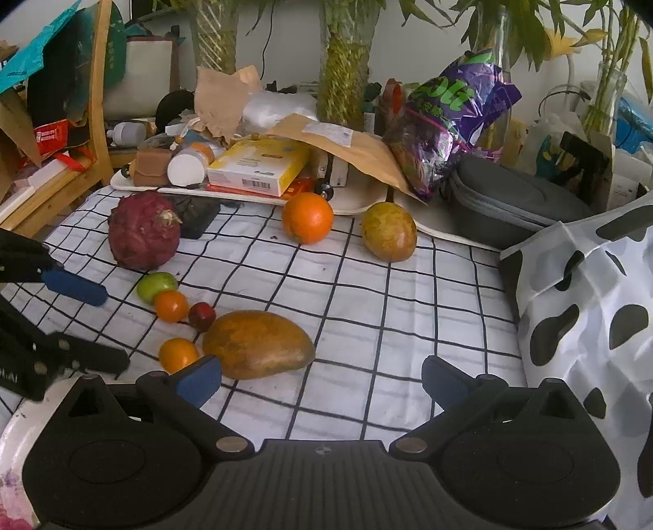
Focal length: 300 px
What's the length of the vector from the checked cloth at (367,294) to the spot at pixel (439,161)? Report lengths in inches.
7.7 inches.
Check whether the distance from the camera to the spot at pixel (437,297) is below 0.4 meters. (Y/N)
Y.
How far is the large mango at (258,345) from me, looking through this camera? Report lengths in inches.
7.5 inches.
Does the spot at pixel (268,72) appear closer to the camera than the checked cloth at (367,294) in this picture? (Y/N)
N.
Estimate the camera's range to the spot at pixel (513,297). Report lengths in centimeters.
25.5 centimeters.
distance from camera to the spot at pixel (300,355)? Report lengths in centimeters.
20.1 centimeters.
